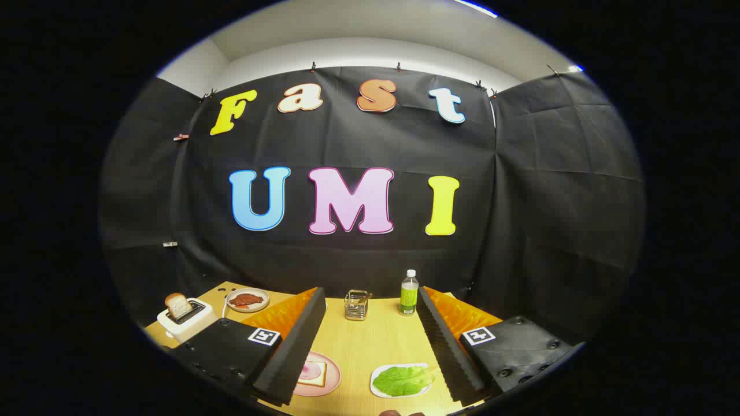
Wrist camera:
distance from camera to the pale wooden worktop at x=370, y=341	45.2 centimetres
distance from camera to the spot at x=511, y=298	70.6 centimetres
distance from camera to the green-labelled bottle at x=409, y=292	58.2 centimetres
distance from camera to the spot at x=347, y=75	74.1 centimetres
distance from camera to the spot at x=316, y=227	76.8 centimetres
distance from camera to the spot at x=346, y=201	77.8 centimetres
